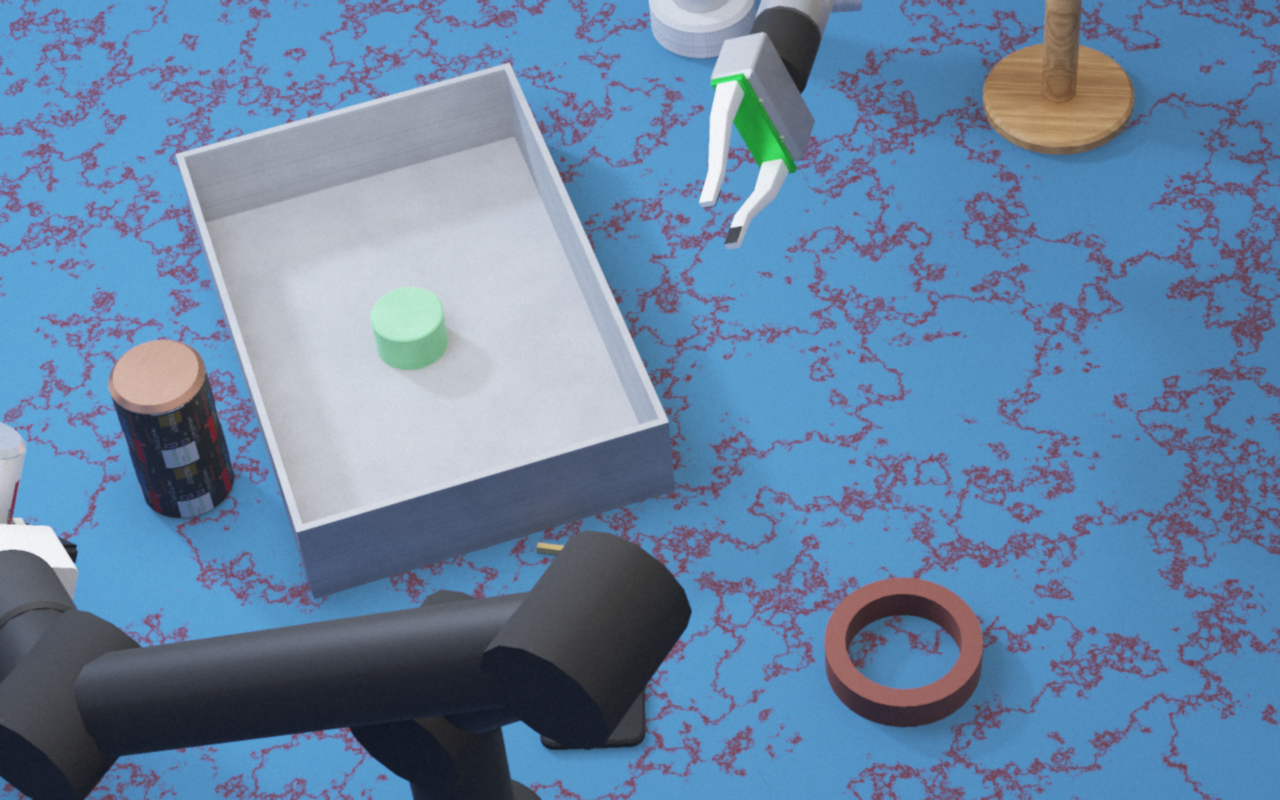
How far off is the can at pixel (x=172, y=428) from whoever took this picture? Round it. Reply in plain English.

The can at pixel (x=172, y=428) sits about 2.0 m away.

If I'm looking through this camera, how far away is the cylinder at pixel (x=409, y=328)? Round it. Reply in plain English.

It's 2.1 m away.

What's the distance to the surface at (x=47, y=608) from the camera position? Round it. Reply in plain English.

I'd say 1.7 m.

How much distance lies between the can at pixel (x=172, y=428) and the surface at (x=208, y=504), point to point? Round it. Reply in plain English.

My estimate is 0.1 m.

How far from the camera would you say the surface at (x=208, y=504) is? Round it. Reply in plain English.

Estimated at 2.0 m.

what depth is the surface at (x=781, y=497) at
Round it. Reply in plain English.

I'd estimate 2.0 m.

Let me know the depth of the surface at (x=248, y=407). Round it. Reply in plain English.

Roughly 2.1 m.

